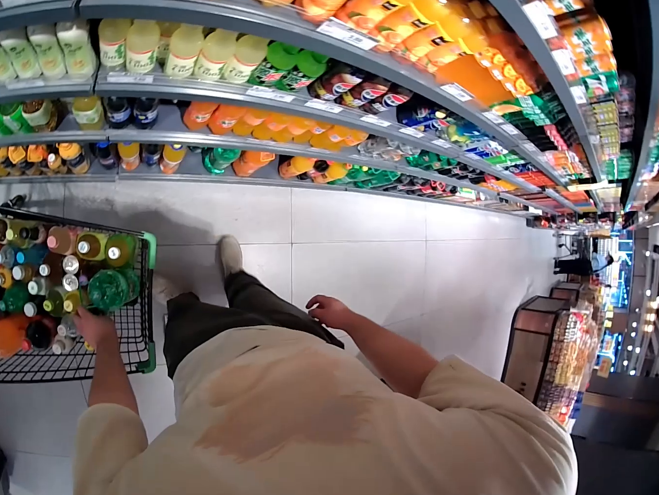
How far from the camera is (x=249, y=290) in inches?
40.65

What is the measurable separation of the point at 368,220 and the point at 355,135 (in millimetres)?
974

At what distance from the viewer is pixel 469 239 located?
2580 millimetres

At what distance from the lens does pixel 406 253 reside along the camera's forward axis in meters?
2.129

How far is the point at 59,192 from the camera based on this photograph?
2.948 feet

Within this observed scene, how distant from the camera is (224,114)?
0.771m

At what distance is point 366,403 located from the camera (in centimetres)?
28.1

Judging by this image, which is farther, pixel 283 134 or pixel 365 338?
pixel 283 134

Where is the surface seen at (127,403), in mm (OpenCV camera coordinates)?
(-345, 282, 390)

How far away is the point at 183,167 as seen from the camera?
1.185 meters

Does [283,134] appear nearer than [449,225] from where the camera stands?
Yes

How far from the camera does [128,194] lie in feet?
3.708

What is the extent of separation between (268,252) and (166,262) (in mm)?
636

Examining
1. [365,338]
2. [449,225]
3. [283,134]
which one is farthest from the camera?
[449,225]

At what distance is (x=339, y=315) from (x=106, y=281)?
55.1 centimetres

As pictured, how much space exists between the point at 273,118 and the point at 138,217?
0.849 m

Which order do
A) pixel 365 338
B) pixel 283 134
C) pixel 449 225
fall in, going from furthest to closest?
pixel 449 225 > pixel 283 134 > pixel 365 338

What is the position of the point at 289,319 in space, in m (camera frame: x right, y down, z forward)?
(-0.096, 0.177, 0.720)

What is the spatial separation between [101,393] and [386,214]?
1861 mm

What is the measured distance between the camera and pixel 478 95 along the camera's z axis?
808mm

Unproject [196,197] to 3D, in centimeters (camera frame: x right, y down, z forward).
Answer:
(-61.6, -23.7, 130.0)

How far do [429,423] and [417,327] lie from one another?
2.097m
